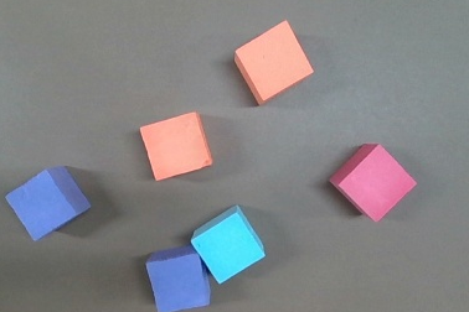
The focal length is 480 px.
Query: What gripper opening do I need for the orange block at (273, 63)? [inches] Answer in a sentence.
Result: The real width of the orange block at (273, 63) is roughly 2.5in.
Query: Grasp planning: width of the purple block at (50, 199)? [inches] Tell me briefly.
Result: In reality, the purple block at (50, 199) is 3.0in wide.
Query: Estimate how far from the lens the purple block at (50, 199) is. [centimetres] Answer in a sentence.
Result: The distance from the camera to the purple block at (50, 199) is 52.1cm.
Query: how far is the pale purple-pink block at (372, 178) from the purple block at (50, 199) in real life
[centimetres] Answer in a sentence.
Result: The direct distance between the purple block at (50, 199) and the pale purple-pink block at (372, 178) works out to 34.5cm.
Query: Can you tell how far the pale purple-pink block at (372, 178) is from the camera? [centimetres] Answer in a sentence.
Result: From the lens, the pale purple-pink block at (372, 178) is about 50.1cm away.
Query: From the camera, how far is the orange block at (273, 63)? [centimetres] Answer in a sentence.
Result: From the viewpoint of this photo, the orange block at (273, 63) is 48.5cm away.
